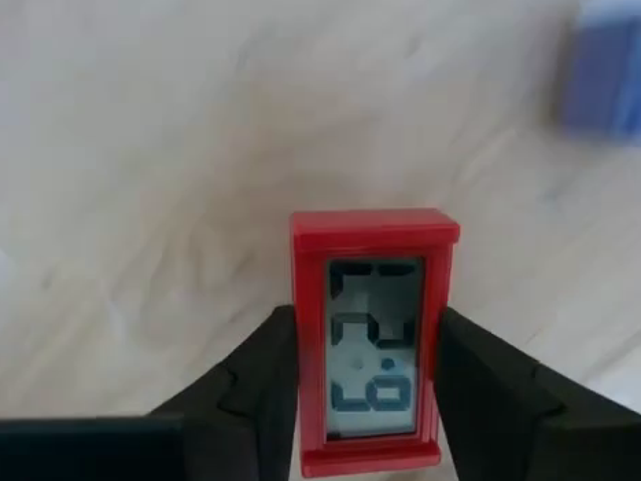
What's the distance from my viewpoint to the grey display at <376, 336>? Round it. About 10 centimetres from the camera.
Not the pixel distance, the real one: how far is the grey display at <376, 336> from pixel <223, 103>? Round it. Best guess: 7 centimetres.
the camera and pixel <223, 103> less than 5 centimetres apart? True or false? false
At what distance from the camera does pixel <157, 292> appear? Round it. I'd estimate 13 centimetres.
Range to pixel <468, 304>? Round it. 14 centimetres from the camera.
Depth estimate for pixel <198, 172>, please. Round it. I'd say 12 centimetres.
